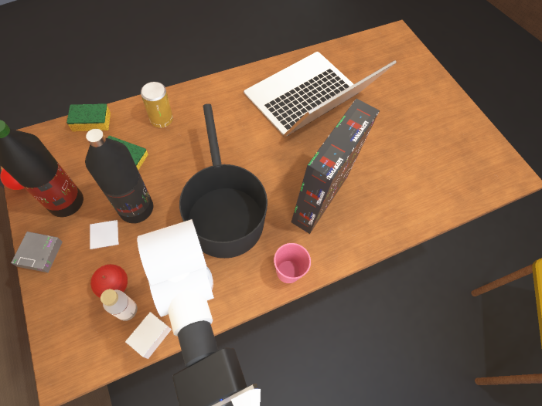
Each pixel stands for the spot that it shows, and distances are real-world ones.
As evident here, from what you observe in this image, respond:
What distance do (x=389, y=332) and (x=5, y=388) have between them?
142.7 centimetres

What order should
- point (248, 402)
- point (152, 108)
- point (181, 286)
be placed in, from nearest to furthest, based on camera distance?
point (248, 402), point (181, 286), point (152, 108)

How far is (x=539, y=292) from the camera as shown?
138.4cm

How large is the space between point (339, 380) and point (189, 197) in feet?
3.736

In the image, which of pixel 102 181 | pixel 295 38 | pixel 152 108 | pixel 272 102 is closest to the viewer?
pixel 102 181

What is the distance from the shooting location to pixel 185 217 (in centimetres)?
91.9

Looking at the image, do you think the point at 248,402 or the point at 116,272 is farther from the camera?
the point at 116,272

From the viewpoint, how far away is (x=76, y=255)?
91.3 centimetres

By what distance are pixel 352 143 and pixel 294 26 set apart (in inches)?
82.66

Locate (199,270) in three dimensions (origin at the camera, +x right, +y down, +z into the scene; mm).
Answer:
(-105, 99, 563)

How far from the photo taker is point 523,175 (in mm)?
1100

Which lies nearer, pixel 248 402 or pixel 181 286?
pixel 248 402

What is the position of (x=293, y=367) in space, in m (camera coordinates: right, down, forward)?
(0.094, 0.691, 1.644)

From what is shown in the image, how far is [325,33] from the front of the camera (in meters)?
2.559

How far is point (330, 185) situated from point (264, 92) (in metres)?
0.527

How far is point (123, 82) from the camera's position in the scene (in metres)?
2.260

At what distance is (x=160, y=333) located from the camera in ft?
2.629

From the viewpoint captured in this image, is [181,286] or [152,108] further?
[152,108]

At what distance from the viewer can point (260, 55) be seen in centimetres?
243.2

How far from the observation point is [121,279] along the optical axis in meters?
0.839

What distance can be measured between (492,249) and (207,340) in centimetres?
185.0

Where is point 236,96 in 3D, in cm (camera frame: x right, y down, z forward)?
(-10.6, -32.6, 116.0)

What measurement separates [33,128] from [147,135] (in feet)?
1.041
